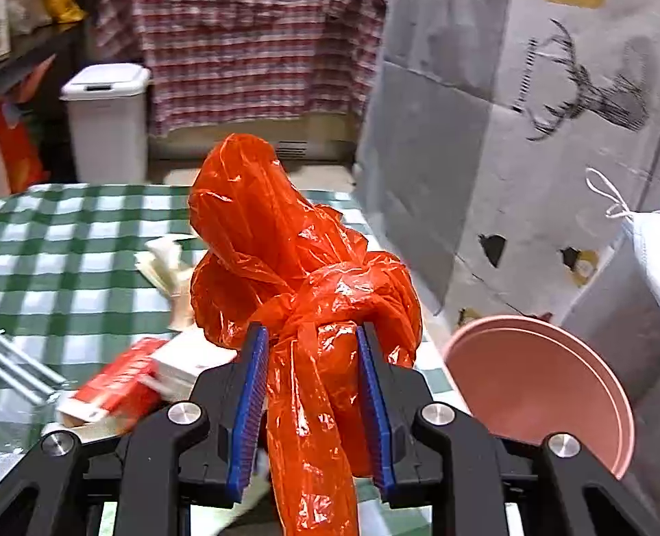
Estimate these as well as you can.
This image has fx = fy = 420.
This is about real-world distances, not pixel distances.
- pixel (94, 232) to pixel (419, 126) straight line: 71 centimeters
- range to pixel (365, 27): 103 centimeters
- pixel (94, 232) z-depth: 42 centimeters
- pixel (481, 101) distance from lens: 66 centimeters
